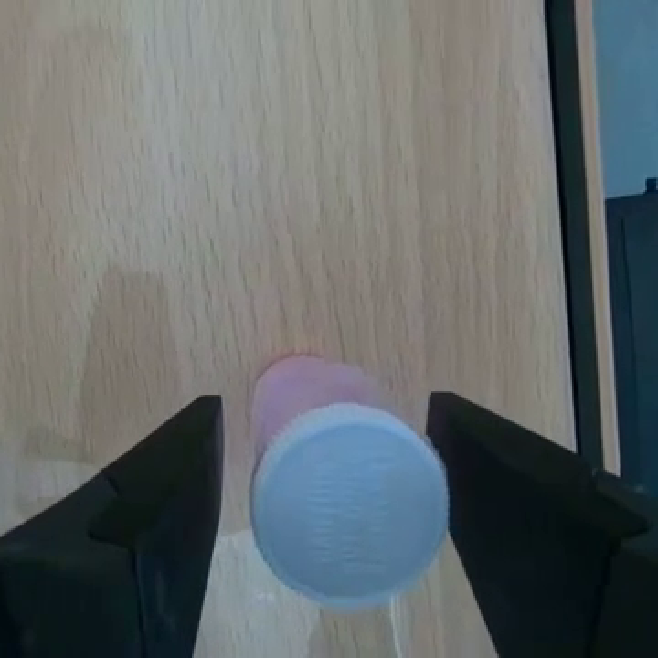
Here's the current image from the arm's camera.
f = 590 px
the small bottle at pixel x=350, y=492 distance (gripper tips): 4cm.
